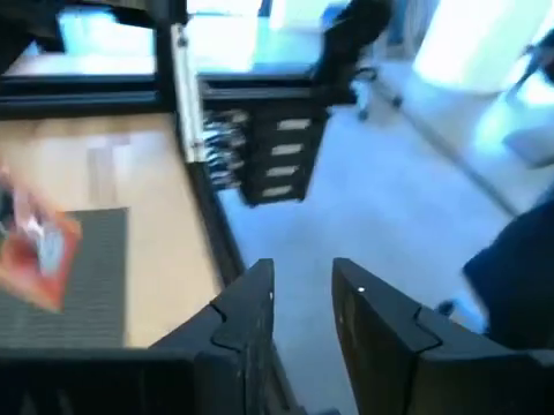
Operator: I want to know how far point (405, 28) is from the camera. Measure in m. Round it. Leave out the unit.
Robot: 2.1
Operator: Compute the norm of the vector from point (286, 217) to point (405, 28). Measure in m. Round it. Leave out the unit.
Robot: 1.3
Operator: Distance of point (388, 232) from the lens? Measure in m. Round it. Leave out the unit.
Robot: 1.7
